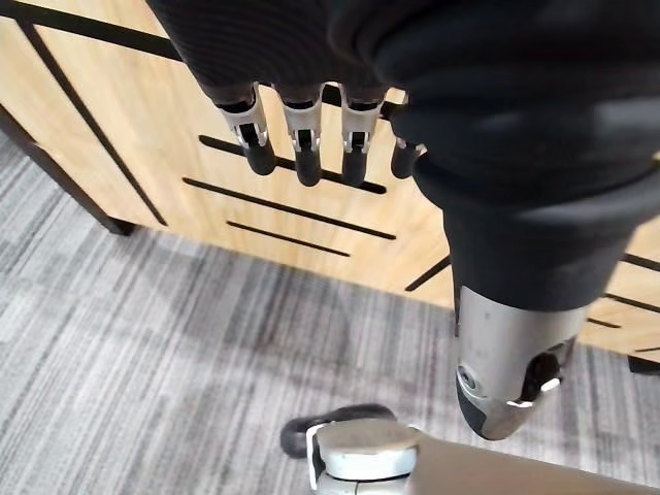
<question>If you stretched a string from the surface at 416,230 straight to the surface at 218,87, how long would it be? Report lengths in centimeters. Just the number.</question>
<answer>34.3</answer>
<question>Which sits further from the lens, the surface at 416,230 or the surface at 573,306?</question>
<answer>surface at 416,230</answer>
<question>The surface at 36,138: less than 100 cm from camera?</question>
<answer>Yes.</answer>
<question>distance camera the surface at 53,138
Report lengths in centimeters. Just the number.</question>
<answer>40.0</answer>
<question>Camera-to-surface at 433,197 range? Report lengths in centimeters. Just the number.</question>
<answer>7.5</answer>
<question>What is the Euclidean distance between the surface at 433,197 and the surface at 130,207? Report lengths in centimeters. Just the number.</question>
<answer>59.6</answer>
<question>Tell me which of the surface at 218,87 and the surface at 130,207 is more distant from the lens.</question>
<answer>surface at 130,207</answer>
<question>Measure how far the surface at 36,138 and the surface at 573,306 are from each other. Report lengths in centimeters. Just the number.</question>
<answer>58.9</answer>
